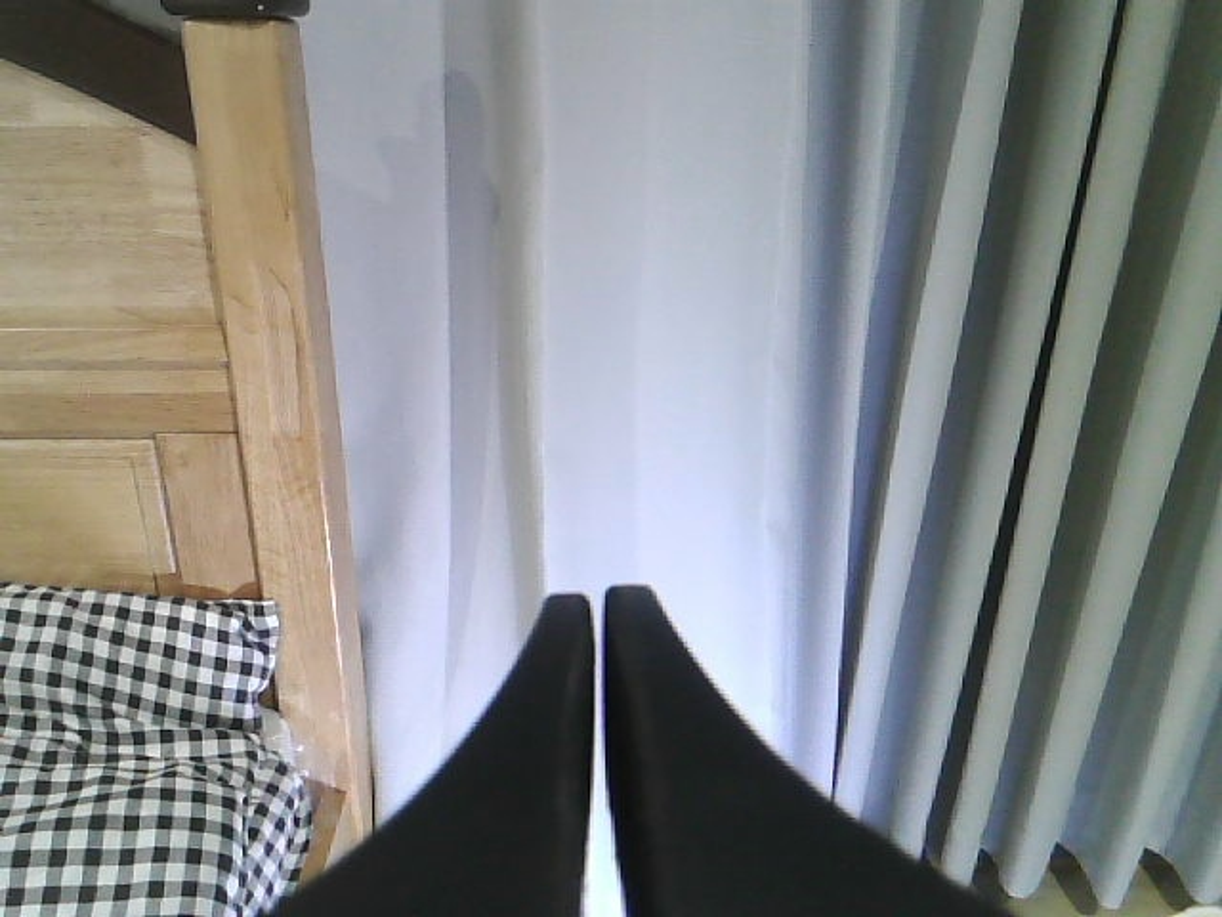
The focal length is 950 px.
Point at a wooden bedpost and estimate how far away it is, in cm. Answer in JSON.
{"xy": [243, 65], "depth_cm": 61.5}
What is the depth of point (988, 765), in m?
1.086
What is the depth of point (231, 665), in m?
0.749
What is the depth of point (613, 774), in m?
0.108
